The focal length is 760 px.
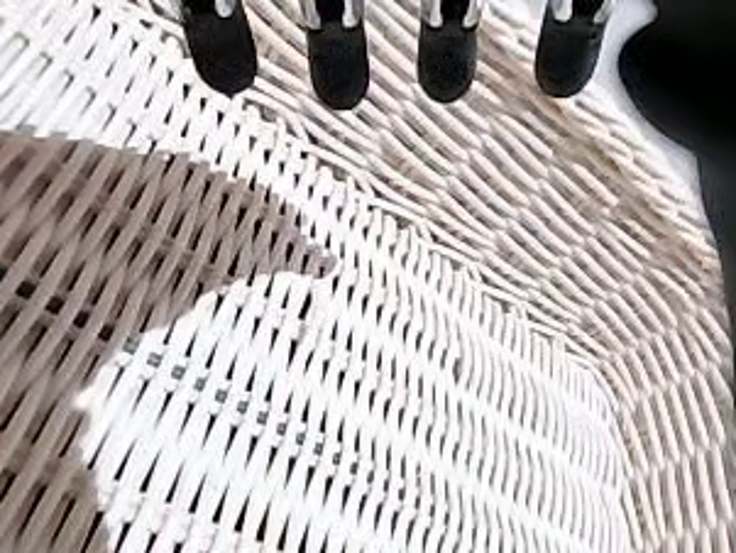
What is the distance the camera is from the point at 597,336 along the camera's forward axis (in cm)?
27.6

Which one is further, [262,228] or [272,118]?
[272,118]

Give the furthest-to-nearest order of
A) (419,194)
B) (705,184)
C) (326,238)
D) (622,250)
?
(622,250) > (419,194) > (326,238) > (705,184)

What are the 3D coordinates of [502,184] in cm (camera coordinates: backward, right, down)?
(-23.5, 4.1, -2.8)

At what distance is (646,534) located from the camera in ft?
0.813

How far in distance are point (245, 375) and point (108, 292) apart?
0.035 m

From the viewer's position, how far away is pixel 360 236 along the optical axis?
218 mm

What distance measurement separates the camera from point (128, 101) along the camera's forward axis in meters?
0.175

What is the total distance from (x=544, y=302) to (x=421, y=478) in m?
0.095

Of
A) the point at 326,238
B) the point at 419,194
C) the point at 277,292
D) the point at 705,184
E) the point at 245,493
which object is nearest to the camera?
the point at 705,184

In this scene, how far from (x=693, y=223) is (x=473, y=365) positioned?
8.7 cm

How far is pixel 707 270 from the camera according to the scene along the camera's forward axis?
10.34 inches

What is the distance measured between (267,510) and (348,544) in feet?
0.073

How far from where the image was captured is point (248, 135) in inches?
7.95

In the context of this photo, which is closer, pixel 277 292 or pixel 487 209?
pixel 277 292

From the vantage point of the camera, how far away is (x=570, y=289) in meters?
0.262

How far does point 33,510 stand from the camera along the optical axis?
12.4 cm

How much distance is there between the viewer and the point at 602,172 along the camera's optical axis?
0.235 m

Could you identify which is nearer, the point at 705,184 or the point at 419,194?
the point at 705,184

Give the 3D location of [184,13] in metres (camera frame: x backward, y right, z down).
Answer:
(-0.120, -0.028, -0.041)

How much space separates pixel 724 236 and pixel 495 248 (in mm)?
187

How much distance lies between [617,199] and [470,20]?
0.124 metres

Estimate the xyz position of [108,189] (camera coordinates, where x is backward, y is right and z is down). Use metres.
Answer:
(-0.162, -0.055, -0.018)
